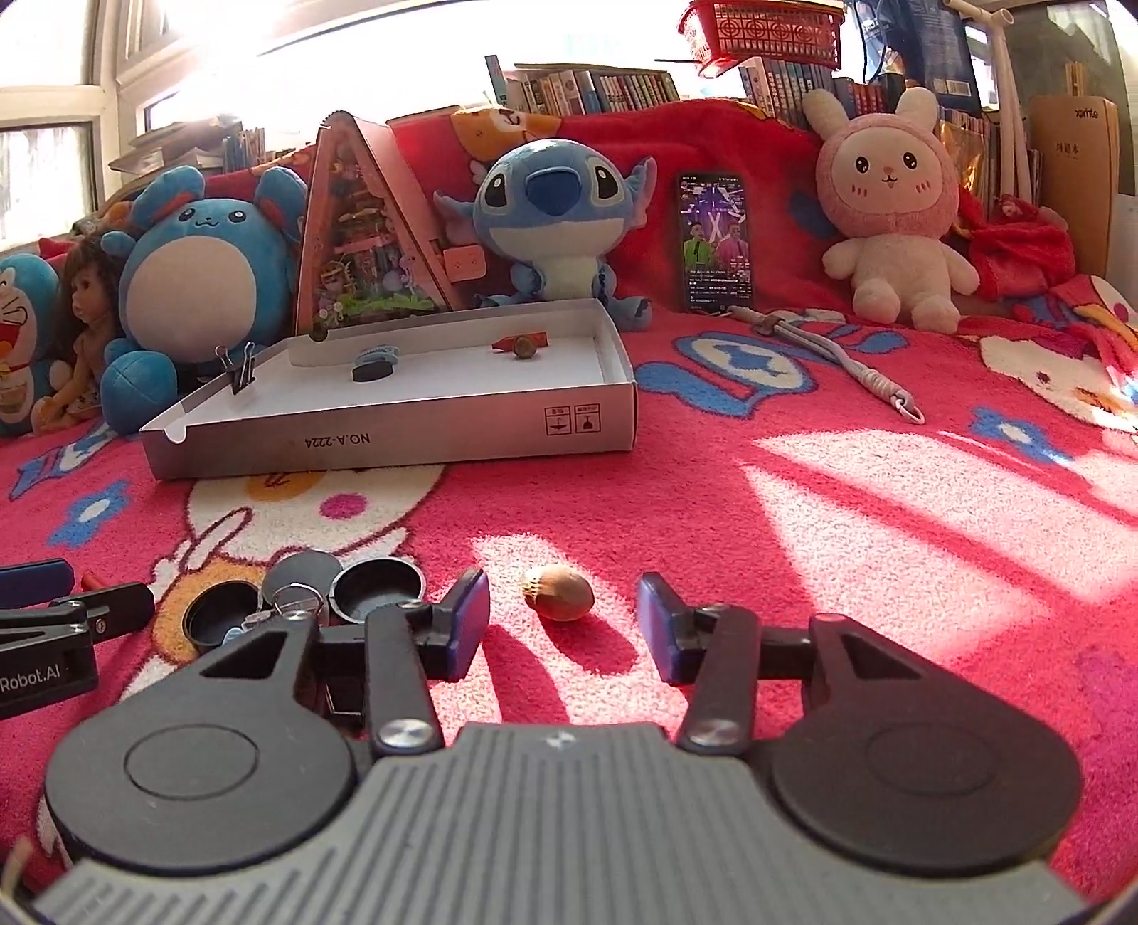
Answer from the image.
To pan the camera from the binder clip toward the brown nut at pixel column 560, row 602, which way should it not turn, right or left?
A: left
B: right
A
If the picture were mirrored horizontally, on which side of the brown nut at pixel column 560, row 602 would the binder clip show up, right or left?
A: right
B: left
A
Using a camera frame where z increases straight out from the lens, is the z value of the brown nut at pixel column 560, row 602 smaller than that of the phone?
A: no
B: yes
B
